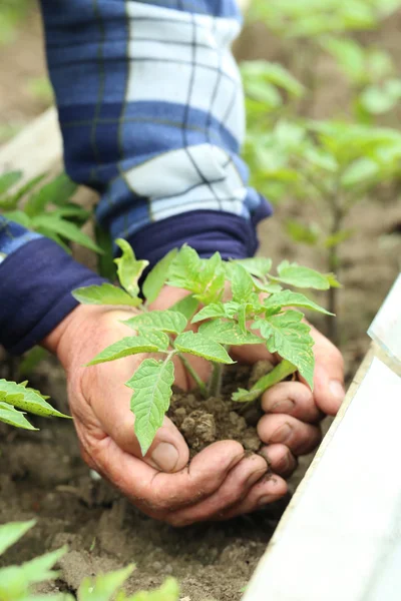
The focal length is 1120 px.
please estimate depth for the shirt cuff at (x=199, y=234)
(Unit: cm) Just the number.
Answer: 80.9
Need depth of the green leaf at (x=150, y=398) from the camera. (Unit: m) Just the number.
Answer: 0.626
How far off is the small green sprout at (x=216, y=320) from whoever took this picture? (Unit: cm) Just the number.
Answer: 67.1
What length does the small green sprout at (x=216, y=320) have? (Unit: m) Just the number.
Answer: 0.150
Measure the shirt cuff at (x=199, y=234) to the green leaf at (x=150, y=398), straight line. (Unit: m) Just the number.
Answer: 0.211
